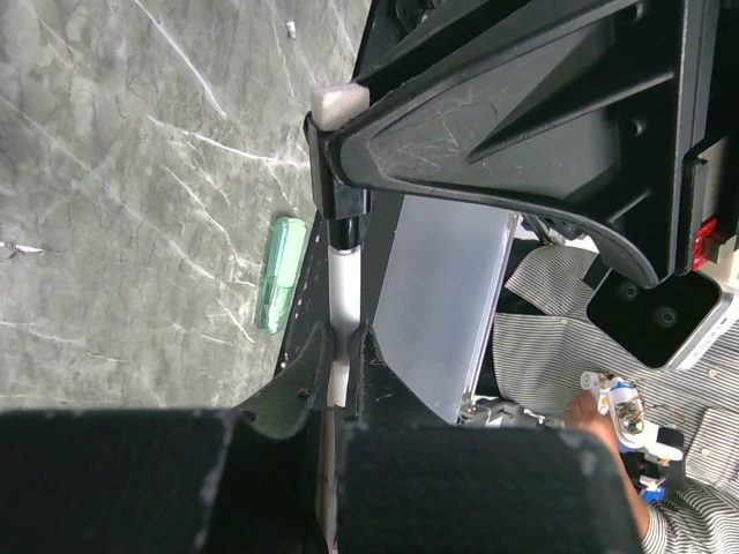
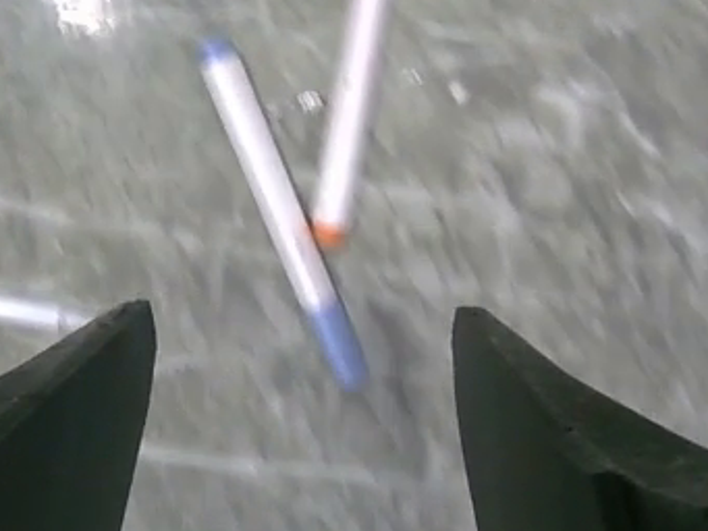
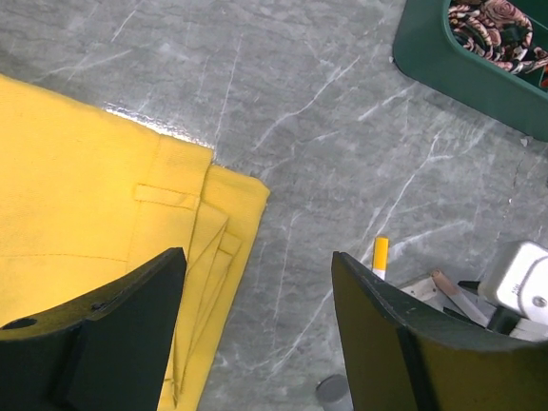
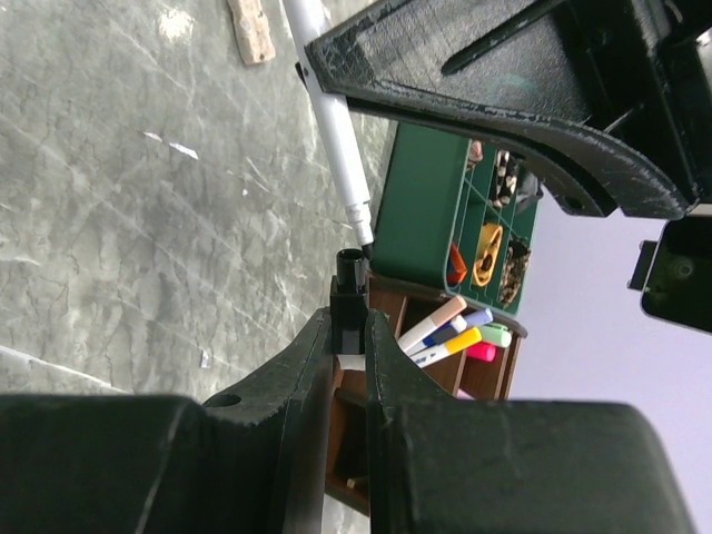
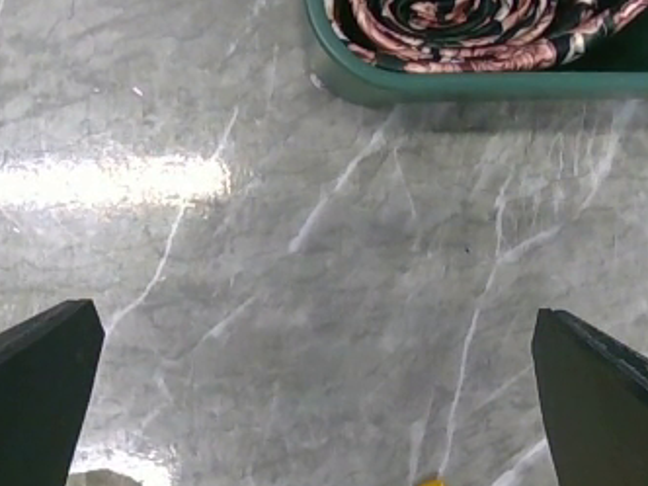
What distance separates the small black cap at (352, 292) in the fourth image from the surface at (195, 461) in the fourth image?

0.096 metres.

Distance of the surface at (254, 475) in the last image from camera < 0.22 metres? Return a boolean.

False

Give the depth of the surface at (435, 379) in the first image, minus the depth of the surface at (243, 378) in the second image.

0.370 metres.

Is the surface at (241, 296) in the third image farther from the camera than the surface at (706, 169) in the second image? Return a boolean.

True

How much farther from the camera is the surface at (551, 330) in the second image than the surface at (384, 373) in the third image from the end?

0.209 metres.

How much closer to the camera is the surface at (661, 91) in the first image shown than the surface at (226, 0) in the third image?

0.208 metres.

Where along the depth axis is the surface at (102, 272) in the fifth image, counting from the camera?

0.287 metres.

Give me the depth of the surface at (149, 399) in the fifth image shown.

0.291 metres.

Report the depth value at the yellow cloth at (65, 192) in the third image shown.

0.248 metres.

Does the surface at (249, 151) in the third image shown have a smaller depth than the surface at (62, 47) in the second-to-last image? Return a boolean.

False

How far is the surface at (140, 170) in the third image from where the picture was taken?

0.264 metres.

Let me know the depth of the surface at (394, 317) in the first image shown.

0.501 metres.

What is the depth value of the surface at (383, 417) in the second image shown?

0.294 metres.

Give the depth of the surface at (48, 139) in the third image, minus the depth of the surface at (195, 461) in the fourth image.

0.200 metres.

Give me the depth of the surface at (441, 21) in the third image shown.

0.271 metres.

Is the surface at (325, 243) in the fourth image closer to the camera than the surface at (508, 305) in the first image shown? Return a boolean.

True

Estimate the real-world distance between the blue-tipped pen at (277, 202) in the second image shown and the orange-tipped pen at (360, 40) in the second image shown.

0.058 metres.

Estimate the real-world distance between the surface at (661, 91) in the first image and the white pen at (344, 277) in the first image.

0.090 metres.

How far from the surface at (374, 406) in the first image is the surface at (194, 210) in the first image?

0.219 metres.

